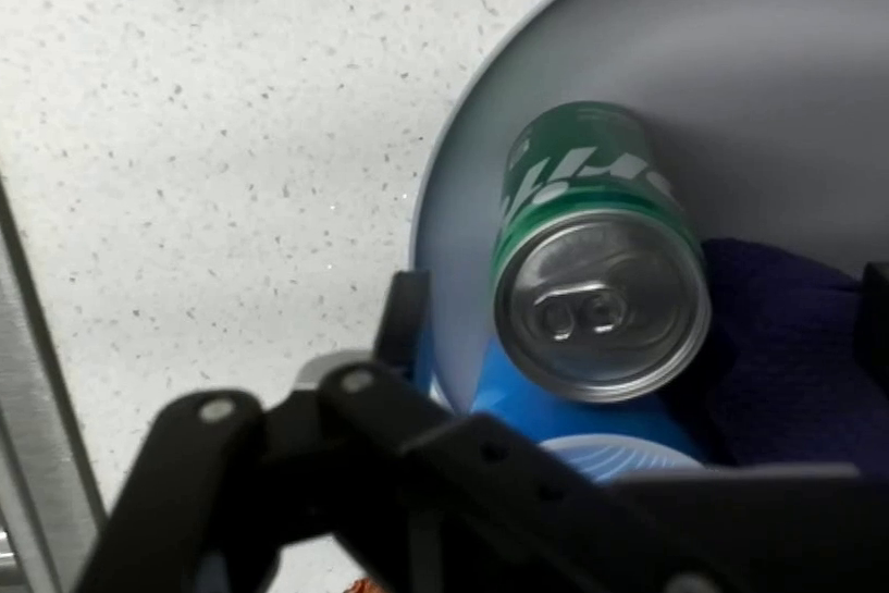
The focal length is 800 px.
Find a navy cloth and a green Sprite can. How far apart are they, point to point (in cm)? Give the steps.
Navy cloth: at (800, 409), depth ~ 25.2 cm
Green Sprite can: at (602, 303), depth ~ 20.2 cm
Difference across the image ~ 8.0 cm
Depth difference = 25.2 - 20.2 = 5.0 cm
Straight-line distance = sqrt(difference across the image**2 + depth difference**2) = sqrt(8.0**2 + 5.0**2) = 9.4 cm
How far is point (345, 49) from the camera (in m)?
0.283
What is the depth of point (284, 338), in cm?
32.6
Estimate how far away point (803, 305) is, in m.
0.249
